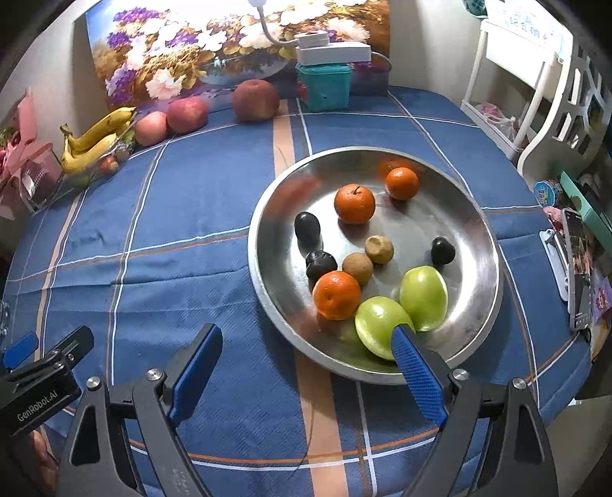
**Question:** For my depth test, please say which of the small brown rough-skinned round fruit @ (379, 247) and the teal box @ (324, 85) is the farther object.
**Answer:** teal box

**Question:** Quick check: width of the small brown rough-skinned round fruit @ (379, 247)? Give it in cm. Leave out the unit.
**Answer:** 2.5

**Question:** Calculate the distance from the steel bowl @ (440, 209) to the teal box @ (324, 85). Give it in cm. Leave out the unit.
**Answer:** 26.3

**Question:** What distance is the steel bowl @ (440, 209) from the camera at? Give it in cm. Leave out the unit.
**Answer:** 22.8

